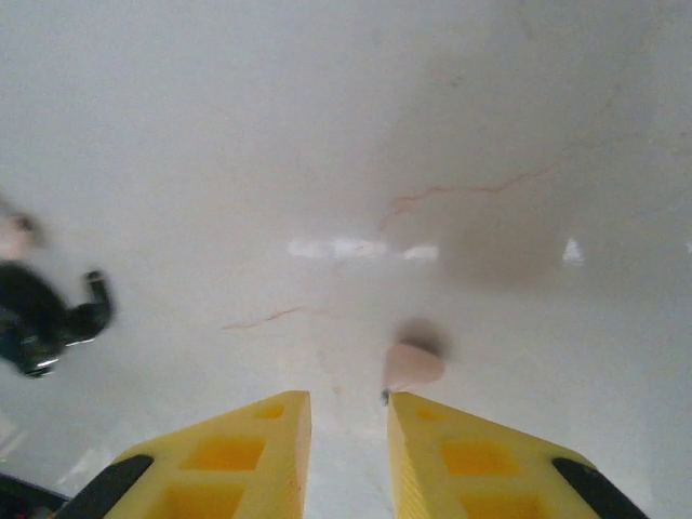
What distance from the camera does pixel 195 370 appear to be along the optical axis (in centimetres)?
17.1

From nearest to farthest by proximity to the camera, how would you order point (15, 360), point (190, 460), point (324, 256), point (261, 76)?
1. point (190, 460)
2. point (261, 76)
3. point (324, 256)
4. point (15, 360)

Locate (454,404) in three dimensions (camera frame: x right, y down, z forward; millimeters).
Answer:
(34, 45, 130)

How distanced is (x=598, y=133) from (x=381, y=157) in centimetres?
4.2

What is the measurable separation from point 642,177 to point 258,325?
11.2 cm

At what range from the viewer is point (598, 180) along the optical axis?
0.08m

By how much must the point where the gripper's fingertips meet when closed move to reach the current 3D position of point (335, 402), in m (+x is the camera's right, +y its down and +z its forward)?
(-0.004, 0.017, 0.057)

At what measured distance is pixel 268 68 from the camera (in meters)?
0.09

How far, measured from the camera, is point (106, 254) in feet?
0.49

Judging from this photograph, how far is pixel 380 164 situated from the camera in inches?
3.79

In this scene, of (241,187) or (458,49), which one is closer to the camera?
(458,49)

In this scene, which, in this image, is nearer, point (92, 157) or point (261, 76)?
point (261, 76)

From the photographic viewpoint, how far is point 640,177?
3.13 inches

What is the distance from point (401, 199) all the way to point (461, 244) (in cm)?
1.8

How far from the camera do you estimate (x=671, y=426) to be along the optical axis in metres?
0.11

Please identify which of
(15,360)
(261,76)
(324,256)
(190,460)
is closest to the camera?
(190,460)

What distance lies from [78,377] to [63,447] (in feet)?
0.37

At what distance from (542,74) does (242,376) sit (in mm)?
138

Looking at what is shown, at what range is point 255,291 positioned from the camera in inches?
5.24

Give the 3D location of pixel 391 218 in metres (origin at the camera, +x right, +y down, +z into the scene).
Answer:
(0.012, -0.010, 0.102)

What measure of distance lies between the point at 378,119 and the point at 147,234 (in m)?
0.09

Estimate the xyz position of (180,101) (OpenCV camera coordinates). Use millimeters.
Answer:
(-41, -39, 105)

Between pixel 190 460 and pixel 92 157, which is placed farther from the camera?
pixel 92 157

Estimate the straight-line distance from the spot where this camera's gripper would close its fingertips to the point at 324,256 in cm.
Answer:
4.1

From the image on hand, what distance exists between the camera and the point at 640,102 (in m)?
0.07

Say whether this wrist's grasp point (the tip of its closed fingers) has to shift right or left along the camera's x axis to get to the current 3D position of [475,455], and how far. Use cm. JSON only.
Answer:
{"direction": "right", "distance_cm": 2.1}

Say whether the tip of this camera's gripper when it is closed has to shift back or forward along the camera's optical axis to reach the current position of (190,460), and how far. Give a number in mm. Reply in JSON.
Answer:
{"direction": "back", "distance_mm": 30}
